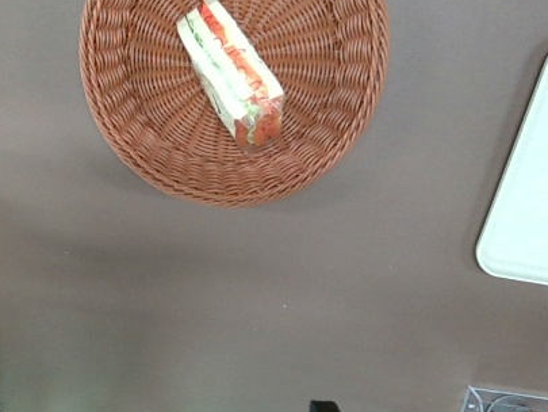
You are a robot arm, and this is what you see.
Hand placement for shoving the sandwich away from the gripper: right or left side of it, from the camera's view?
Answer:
Left.
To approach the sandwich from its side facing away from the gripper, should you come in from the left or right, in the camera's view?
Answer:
Right.
